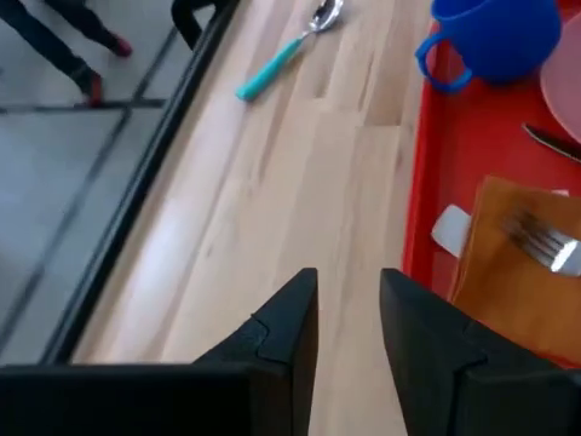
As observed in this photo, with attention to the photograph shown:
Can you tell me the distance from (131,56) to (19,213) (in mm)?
1144

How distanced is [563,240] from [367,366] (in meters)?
0.170

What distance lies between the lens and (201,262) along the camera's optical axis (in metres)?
0.388

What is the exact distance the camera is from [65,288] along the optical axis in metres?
1.642

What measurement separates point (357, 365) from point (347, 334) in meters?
0.024

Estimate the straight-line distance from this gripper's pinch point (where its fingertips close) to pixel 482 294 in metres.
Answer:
0.201

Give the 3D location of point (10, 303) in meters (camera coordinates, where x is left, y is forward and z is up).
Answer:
(1.169, 1.711, -0.358)

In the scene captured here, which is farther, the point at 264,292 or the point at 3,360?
the point at 3,360

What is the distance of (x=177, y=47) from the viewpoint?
2.375m

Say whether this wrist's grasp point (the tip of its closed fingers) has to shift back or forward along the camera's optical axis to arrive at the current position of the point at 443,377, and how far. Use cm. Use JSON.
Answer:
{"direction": "back", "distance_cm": 4.3}

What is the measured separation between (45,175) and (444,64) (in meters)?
2.228

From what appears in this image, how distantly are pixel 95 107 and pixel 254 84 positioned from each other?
2165 mm

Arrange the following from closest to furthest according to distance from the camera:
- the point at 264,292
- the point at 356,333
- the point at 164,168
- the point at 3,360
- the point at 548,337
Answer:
the point at 548,337 < the point at 356,333 < the point at 264,292 < the point at 164,168 < the point at 3,360

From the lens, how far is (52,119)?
2387 millimetres

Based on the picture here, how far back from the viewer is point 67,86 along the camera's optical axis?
253.4cm

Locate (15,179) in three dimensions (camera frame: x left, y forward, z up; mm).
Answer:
(1456, 2174, 202)

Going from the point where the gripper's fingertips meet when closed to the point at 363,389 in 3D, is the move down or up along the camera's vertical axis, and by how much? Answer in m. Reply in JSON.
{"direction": "down", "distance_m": 0.105}

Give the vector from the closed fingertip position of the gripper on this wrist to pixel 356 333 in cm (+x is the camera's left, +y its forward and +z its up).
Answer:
(-3.4, 19.4, -7.0)

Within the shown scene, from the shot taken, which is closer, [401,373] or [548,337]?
[401,373]

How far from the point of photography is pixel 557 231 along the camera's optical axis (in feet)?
0.891

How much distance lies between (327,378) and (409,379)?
8.97 inches

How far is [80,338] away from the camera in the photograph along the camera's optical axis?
391 millimetres

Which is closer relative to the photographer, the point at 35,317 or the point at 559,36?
the point at 559,36

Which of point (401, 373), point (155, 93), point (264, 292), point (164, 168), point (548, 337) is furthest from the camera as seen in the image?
point (155, 93)

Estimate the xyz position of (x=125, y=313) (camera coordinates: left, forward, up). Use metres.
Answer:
(0.159, 0.388, -0.092)

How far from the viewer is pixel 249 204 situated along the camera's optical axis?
0.405m

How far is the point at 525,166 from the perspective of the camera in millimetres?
318
